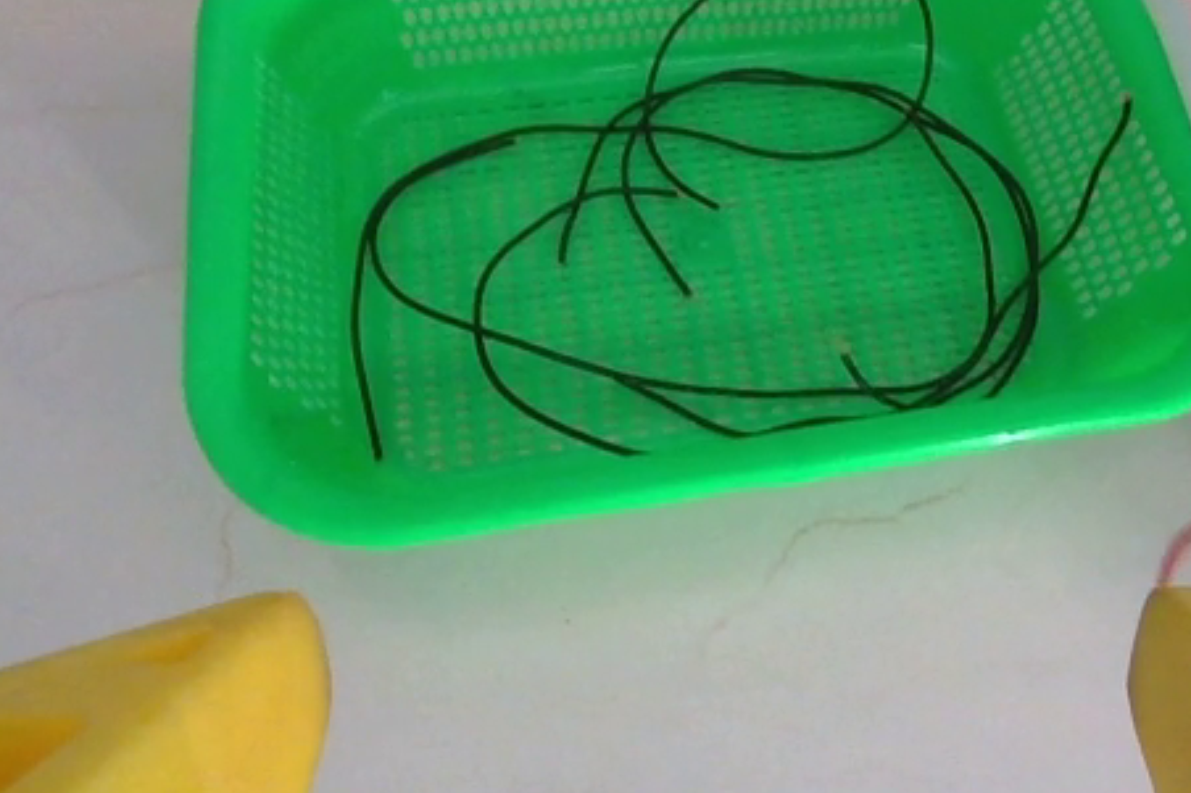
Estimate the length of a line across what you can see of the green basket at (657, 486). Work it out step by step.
True size: about 36.9 cm
Edges: (189, 247), (1178, 89)
Size in pixels = sqrt((1178 - 189)^2 + (247 - 89)^2) = 1002 px
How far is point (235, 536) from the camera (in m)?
0.392
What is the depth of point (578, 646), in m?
0.386
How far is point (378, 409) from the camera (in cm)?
41.6
